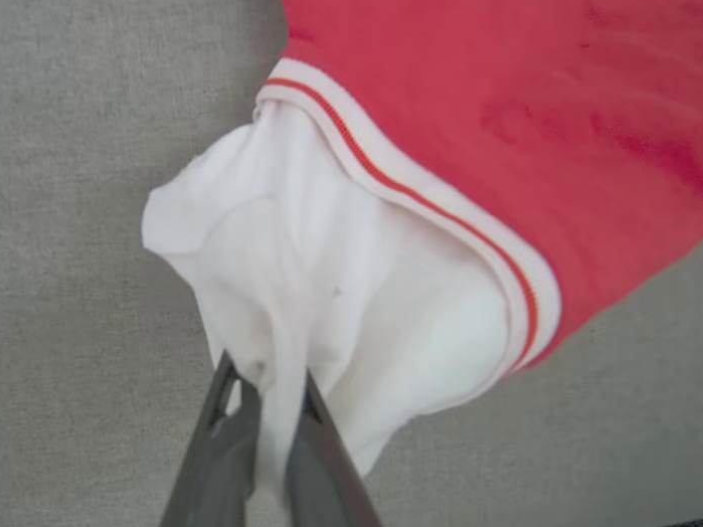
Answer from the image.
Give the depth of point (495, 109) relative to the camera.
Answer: ~21.2 centimetres
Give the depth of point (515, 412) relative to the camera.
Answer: ~22.0 centimetres
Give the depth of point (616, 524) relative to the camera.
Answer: ~23.9 centimetres
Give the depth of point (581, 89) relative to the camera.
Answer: ~22.0 centimetres
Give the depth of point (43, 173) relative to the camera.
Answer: ~17.6 centimetres
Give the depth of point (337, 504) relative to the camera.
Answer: ~6.4 centimetres
